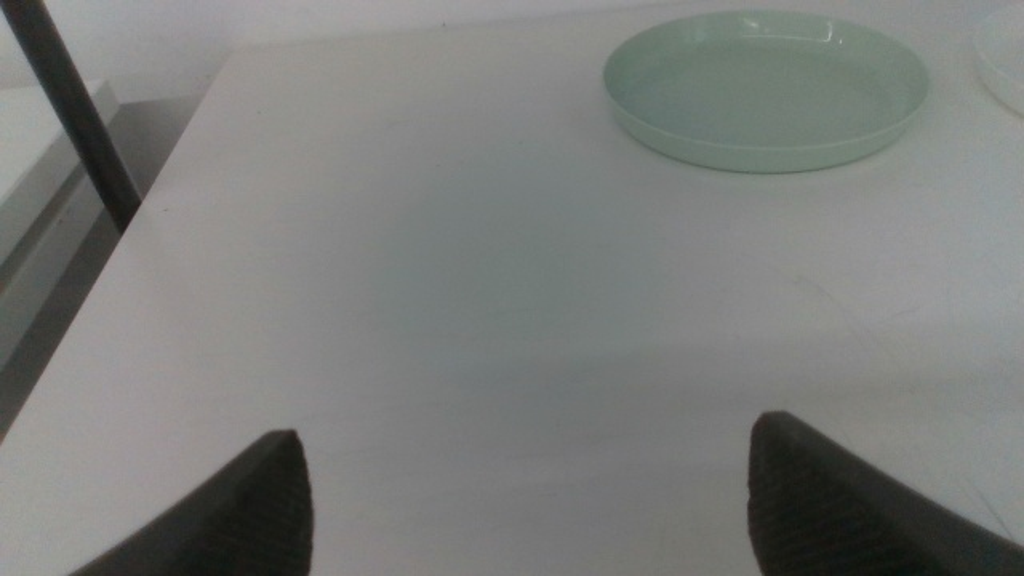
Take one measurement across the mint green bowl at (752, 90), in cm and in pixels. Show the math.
Actual size ~ 17.9 cm
Edges: (608, 92), (927, 92)
Size in the image = 927 - 608 = 319 px
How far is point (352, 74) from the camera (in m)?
0.537
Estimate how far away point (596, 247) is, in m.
0.348
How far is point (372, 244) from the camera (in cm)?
36.6
